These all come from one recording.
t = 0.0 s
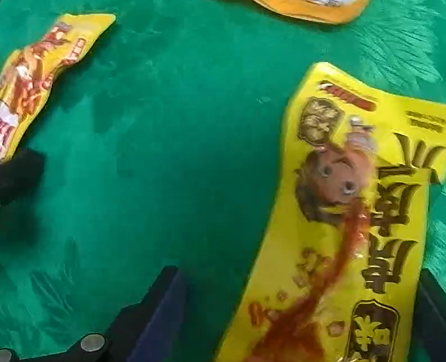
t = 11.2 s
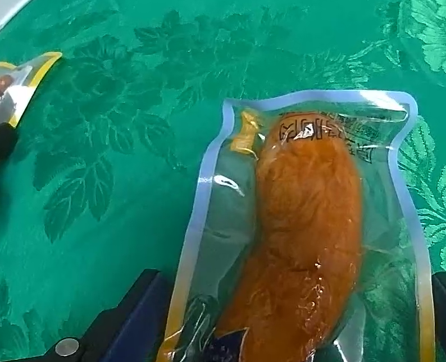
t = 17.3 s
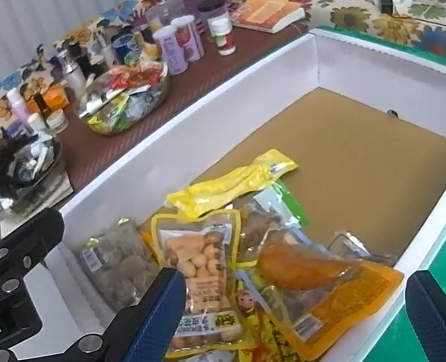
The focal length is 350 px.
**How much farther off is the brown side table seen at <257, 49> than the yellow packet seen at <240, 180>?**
Close to 45.1 cm.

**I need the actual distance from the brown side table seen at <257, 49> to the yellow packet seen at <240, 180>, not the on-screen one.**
Straight line: 57.8 cm.

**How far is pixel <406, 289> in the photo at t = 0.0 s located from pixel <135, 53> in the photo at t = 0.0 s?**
Best guess: 16.0 cm.

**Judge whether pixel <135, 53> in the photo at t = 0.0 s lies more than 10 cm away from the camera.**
yes

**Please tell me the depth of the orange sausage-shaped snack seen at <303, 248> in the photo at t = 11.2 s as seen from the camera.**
It's about 10.2 cm away.

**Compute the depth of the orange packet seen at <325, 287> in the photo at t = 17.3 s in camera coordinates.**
The camera is 25.3 cm from the orange packet seen at <325, 287> in the photo at t = 17.3 s.

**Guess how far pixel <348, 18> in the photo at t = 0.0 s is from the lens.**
It's roughly 13.9 cm from the lens.

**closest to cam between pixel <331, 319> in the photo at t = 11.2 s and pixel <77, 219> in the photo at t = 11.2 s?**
Pixel <331, 319> in the photo at t = 11.2 s is closer to the camera.

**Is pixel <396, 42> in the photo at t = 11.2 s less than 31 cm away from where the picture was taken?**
yes

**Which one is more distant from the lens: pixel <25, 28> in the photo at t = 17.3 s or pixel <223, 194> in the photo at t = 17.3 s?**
Pixel <25, 28> in the photo at t = 17.3 s lies farther out.

